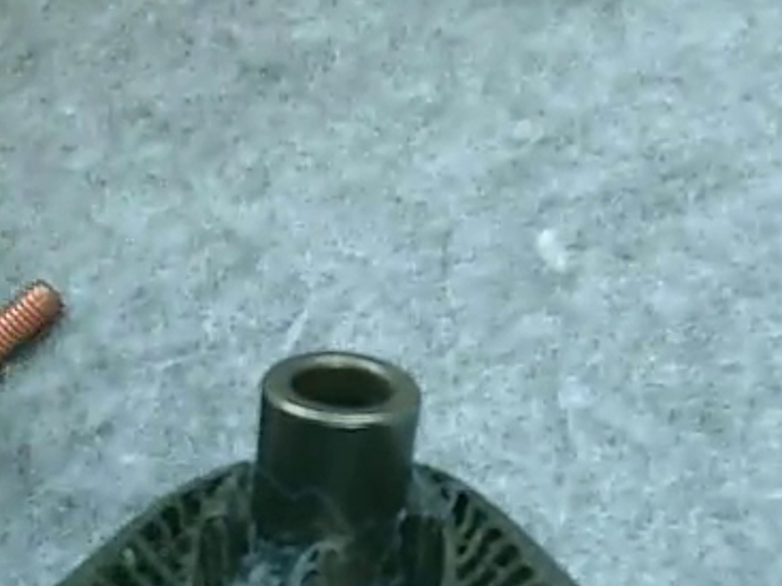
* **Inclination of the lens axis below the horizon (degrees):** 66°
